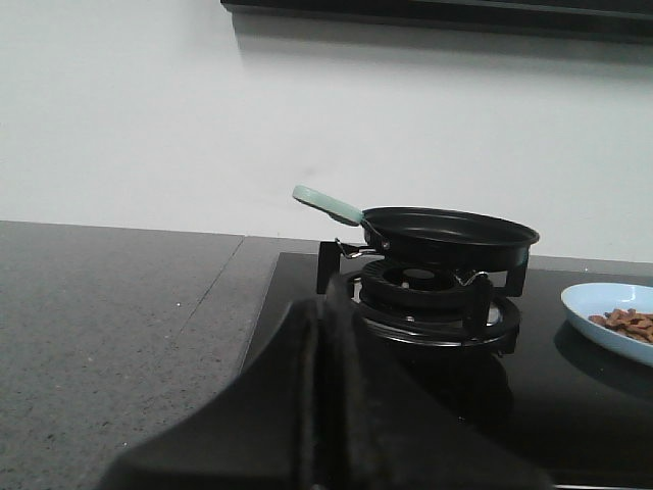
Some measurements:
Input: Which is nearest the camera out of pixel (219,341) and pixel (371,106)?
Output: pixel (219,341)
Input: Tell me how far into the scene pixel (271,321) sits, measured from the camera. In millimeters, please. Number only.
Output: 443
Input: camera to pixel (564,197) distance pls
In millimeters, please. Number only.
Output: 744
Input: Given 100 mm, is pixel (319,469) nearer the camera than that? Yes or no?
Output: Yes
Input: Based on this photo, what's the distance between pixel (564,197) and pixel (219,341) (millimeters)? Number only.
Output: 570
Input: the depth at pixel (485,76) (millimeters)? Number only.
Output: 702
